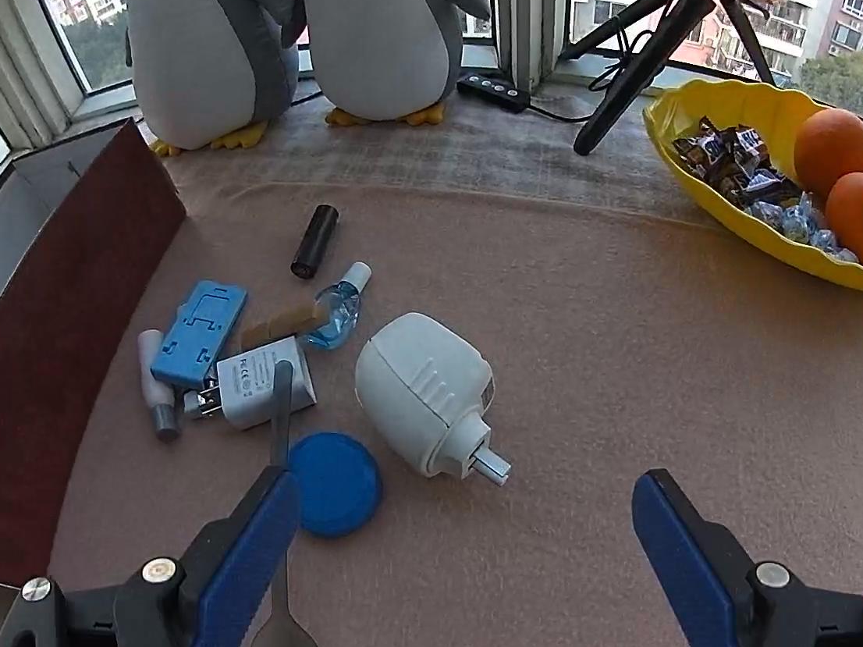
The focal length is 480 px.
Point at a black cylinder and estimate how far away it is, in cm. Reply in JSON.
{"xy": [312, 250], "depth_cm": 28.5}
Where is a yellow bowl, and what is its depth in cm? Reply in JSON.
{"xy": [775, 112], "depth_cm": 31.4}
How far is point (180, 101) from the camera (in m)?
0.342
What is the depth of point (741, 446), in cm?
21.5
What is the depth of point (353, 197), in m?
0.326
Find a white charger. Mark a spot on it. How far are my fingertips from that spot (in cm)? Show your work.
Where the fingertips would meet: at (468, 475), depth ≈ 12.9 cm
White charger: at (424, 387), depth ≈ 18.7 cm
Forward = object depth - fingertip depth = 18.7 - 12.9 = 5.8 cm
Right of the fingertips ≈ -1.7 cm
Down from the fingertips ≈ -1.9 cm
Straight-line distance = √(forward² + right² + down²) = √(5.8² + (-1.7)² + (-1.9)²) = 6.3 cm
